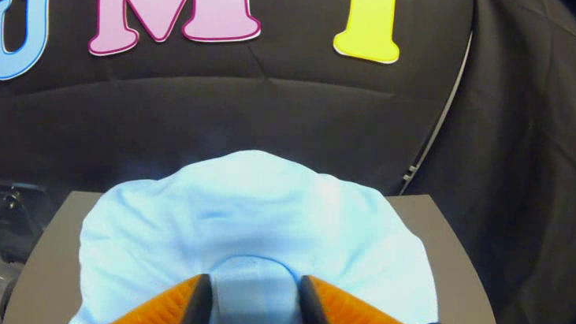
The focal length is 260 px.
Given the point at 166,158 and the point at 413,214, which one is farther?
the point at 166,158

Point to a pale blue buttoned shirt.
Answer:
(251, 222)

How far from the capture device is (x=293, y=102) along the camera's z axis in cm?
53.5

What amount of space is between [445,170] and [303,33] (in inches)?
21.43

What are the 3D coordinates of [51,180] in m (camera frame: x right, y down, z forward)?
(-0.655, 0.045, 0.495)

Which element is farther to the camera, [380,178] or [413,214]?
[380,178]

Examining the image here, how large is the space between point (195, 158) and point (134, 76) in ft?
0.84

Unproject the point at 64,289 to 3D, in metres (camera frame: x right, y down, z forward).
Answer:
(-0.168, 0.111, 0.116)

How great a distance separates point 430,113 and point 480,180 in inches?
9.62

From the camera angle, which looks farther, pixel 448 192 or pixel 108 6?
pixel 448 192

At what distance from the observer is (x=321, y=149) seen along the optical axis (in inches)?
24.26

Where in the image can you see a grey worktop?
(42, 277)

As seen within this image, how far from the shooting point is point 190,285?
4.44 inches

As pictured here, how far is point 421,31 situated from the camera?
1.535 feet

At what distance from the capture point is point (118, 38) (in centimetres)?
37.6

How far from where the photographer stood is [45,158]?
0.46 metres

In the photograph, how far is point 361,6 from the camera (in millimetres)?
428

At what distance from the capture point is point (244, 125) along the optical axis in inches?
21.43

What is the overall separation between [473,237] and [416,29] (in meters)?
0.62
